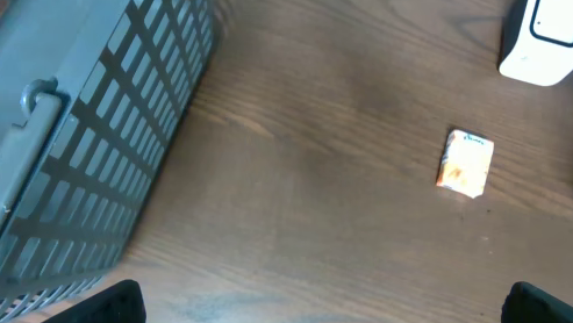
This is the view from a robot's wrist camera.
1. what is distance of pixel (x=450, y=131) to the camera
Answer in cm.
48.9 centimetres.
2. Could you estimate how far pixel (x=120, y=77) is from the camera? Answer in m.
0.268 metres.
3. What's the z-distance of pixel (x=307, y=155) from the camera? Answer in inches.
18.8 inches.
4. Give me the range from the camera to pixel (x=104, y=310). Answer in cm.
8.6 centimetres.
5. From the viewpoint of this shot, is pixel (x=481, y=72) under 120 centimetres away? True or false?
True.
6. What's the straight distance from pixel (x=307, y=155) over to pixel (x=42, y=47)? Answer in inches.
14.0 inches.
